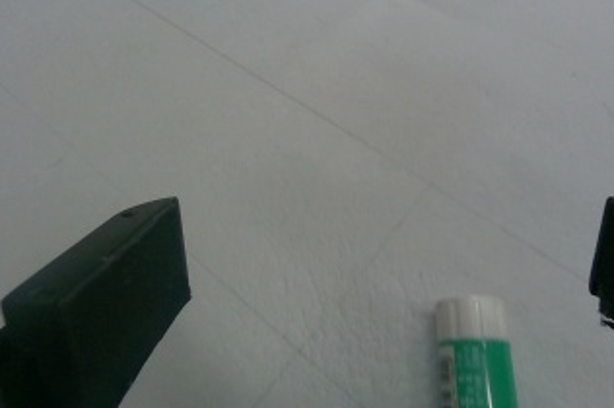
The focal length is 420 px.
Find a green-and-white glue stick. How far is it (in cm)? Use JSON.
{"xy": [471, 327], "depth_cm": 14.3}
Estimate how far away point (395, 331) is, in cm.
16.9
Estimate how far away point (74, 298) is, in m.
0.06
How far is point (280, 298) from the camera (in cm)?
17.9
